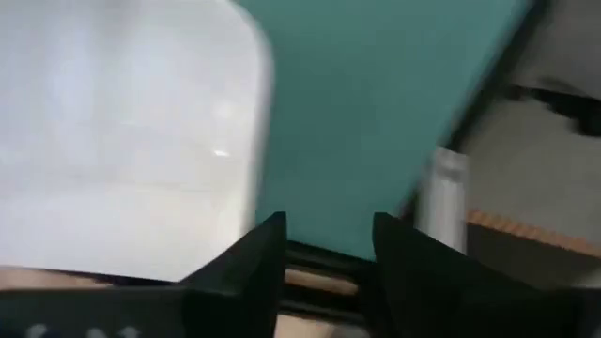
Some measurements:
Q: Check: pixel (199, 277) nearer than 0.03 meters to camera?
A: No
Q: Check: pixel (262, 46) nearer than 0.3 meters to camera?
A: Yes
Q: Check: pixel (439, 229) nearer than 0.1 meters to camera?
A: No
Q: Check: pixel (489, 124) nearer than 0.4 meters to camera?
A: Yes
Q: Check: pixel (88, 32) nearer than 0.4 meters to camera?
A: Yes
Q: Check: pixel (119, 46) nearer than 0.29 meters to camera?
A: Yes
